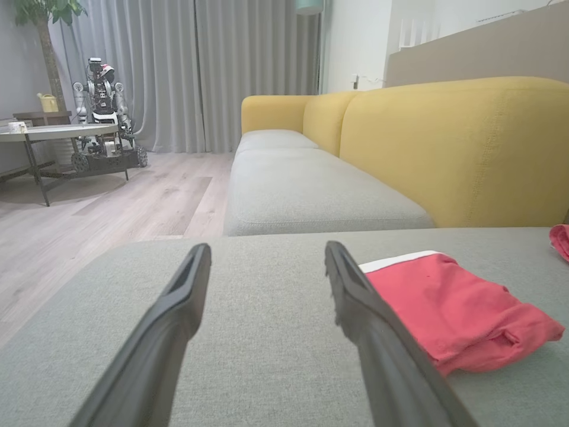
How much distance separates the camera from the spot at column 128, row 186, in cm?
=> 222.8
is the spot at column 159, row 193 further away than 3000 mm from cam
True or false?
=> False
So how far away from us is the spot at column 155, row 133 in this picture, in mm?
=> 3749
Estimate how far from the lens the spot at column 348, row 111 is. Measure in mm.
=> 1655
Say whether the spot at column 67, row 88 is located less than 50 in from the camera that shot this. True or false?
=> False
